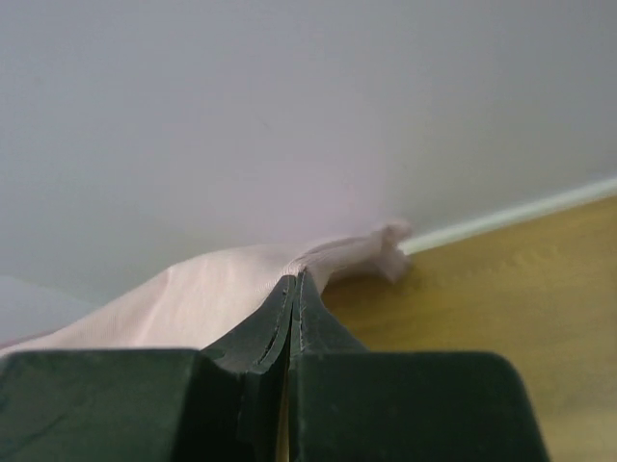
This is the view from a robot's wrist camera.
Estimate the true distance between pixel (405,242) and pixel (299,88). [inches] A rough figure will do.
13 inches.
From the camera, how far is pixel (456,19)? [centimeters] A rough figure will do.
32 centimeters.
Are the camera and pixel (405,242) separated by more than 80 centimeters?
No.
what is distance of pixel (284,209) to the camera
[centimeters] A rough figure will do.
55 centimeters.
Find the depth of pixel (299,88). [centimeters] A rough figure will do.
38 centimeters.
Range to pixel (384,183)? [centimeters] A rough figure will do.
50 centimeters.
